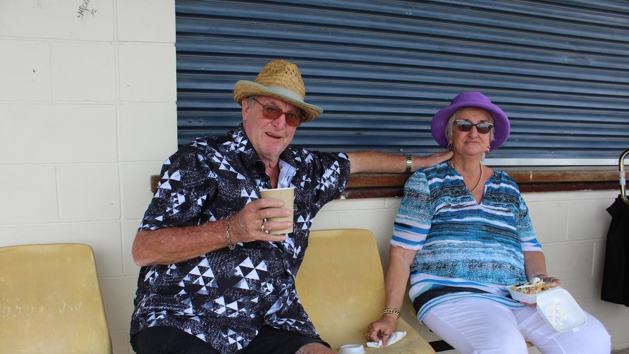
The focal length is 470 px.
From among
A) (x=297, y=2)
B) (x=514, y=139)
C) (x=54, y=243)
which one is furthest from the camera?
(x=514, y=139)

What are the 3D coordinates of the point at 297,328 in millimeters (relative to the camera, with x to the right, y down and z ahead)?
(-71, 614, 1903)

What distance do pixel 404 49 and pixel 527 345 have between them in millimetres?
1802

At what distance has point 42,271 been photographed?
204cm

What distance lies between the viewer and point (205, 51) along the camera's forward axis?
8.25 feet

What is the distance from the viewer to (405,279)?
2.42 m

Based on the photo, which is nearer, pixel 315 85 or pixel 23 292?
pixel 23 292

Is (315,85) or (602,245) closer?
(315,85)

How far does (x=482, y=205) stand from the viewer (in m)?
2.46

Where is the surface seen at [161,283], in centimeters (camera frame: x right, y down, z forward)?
(-58, 40, 178)

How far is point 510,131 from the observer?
3.29 m

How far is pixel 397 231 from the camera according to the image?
2.47 metres

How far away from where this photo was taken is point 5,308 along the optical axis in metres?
1.96

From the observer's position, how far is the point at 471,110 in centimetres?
253

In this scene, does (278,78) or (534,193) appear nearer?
(278,78)

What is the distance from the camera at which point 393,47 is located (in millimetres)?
2900

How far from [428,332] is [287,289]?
1.36 m

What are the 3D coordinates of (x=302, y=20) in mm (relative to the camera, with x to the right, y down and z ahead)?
(-68, -885, 2664)

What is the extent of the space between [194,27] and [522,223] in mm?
2047

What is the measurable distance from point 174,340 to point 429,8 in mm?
2417

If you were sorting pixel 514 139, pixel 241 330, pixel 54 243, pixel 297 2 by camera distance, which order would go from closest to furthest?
pixel 241 330 → pixel 54 243 → pixel 297 2 → pixel 514 139

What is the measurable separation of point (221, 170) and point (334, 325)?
1.01 meters

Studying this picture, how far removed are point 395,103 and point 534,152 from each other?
1137mm
